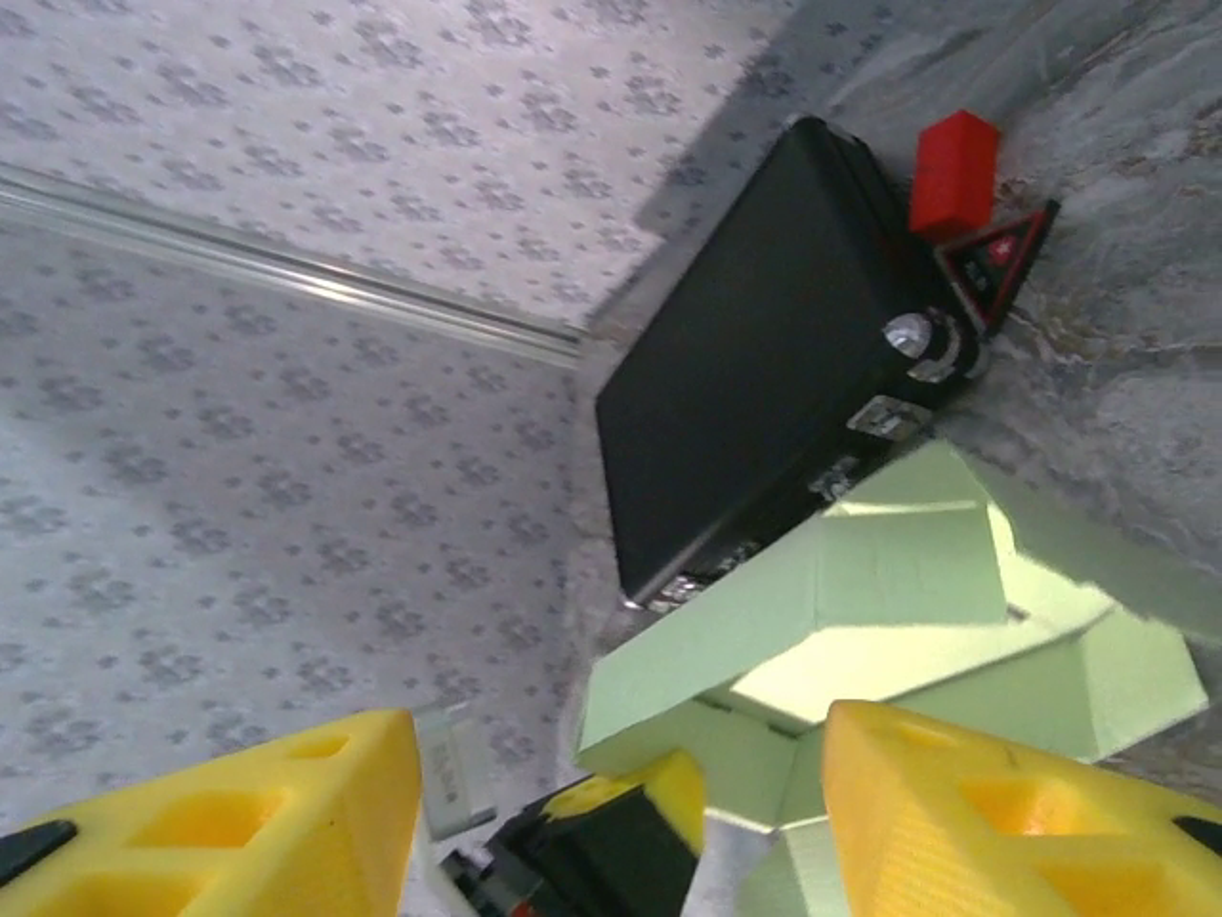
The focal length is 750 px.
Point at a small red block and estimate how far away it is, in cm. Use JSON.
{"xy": [957, 151], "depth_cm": 38.8}
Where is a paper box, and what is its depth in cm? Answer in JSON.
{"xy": [944, 597], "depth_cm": 17.9}
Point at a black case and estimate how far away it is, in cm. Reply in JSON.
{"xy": [812, 339], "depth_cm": 40.7}
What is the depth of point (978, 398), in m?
0.38
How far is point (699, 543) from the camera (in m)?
0.48
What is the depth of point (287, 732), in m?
0.68
